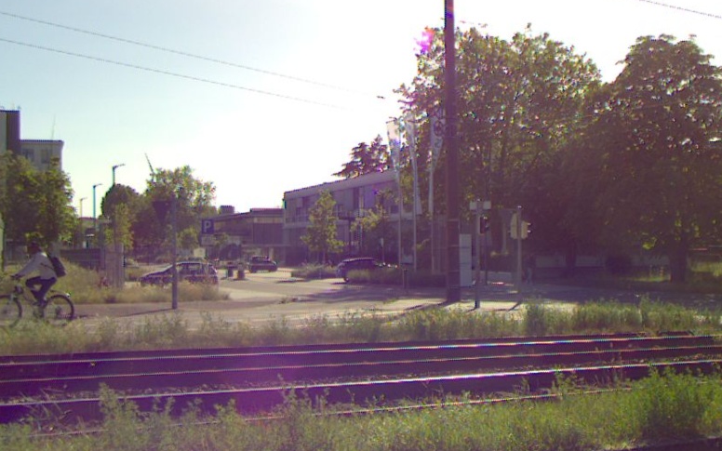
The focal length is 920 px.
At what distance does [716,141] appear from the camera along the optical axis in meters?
44.6

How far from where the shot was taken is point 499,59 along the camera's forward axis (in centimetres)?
6307

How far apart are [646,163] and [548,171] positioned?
24.1 feet

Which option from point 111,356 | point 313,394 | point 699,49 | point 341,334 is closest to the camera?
point 313,394

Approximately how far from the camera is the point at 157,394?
8.53 m

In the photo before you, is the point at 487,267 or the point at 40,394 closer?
the point at 40,394

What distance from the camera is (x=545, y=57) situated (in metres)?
61.1

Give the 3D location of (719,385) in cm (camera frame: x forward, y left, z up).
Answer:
(786, -306, -132)

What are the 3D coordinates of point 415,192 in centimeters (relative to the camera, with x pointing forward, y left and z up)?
(5659, -333, 199)

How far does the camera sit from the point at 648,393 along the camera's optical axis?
685 centimetres

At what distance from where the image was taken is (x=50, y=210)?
31.5m

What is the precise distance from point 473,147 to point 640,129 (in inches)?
699

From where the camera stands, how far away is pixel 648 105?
45.7 m

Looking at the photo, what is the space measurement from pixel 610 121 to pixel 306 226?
96.6ft

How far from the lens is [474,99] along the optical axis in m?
60.0

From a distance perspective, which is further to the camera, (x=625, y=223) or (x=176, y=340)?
(x=625, y=223)

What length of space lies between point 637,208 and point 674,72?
735 centimetres

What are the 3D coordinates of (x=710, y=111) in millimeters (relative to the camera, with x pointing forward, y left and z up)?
(45697, -17293, 5451)

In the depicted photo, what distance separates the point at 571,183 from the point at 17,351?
39.9 meters

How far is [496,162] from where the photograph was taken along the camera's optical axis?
63298mm

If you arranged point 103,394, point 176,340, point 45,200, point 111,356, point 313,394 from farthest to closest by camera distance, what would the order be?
point 45,200 > point 176,340 > point 111,356 > point 313,394 > point 103,394

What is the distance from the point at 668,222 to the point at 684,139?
4464 millimetres

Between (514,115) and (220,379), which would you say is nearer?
(220,379)
